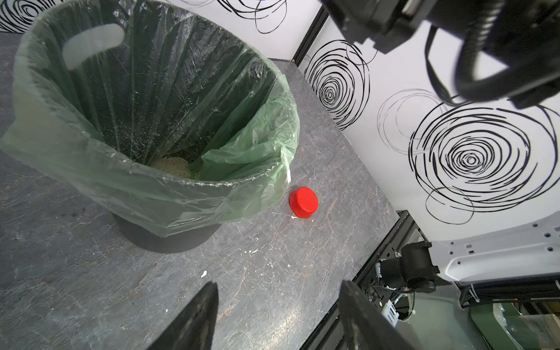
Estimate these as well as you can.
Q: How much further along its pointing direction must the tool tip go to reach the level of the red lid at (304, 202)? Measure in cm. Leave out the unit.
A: 32.8
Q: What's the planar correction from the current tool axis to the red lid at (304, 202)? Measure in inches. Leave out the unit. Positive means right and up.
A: [2.4, -6.8]
